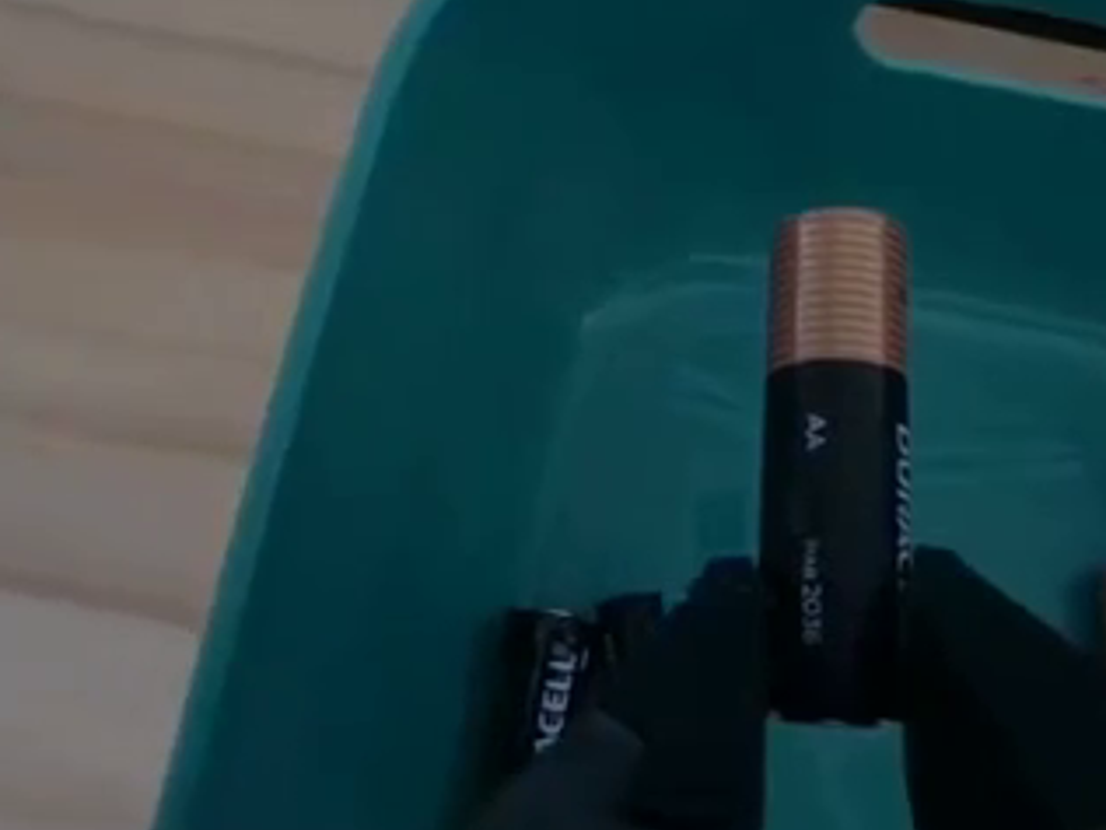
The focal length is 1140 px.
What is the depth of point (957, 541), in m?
0.184
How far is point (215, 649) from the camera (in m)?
0.098
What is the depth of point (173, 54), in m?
0.197
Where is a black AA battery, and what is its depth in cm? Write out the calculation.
Position in the image: (834, 450)
Opposite edges: (834, 208), (834, 723)
Apparent size = 723 - 208 = 515 px
Real size ≈ 4.8 cm
Depth = focal length * real size / apparent size = 1140 * 4.8 / 515 = 10.6 cm
